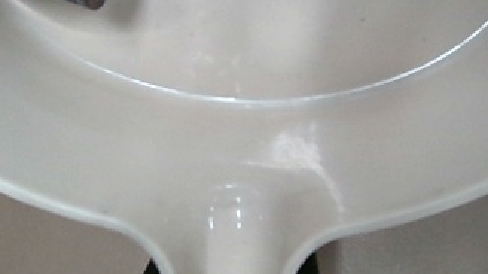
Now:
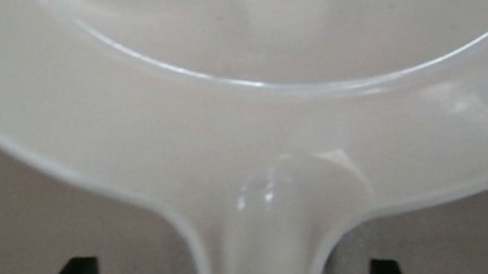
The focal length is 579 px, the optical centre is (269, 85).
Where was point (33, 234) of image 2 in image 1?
out of view
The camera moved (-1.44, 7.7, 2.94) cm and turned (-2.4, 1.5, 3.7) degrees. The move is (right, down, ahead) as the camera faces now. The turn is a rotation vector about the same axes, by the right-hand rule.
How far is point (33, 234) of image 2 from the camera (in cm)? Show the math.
Match in image 1: out of view, so can't triangulate
Depth by eye ~ 21.6 cm
